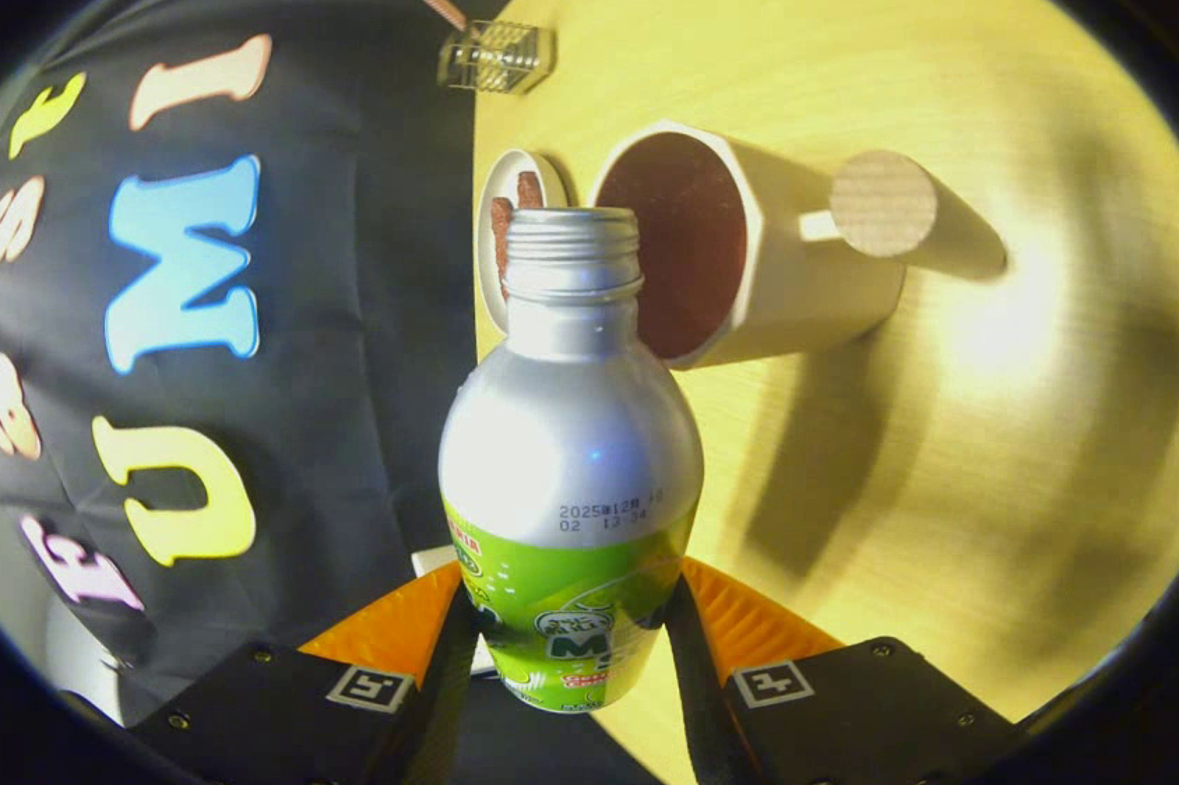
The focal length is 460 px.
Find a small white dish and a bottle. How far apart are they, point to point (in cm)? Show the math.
Small white dish: at (507, 164), depth ≈ 44.5 cm
Bottle: at (569, 464), depth ≈ 8.3 cm
Difference in the image plane ≈ 30.1 cm
Depth difference = 44.5 - 8.3 = 36.2 cm
Distance = sqrt(difference in the image plane^2 + depth difference^2) = sqrt(30.1^2 + 36.2^2) = 47.1 cm
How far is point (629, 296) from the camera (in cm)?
8.8
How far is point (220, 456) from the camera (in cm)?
56.4
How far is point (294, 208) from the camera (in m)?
0.55
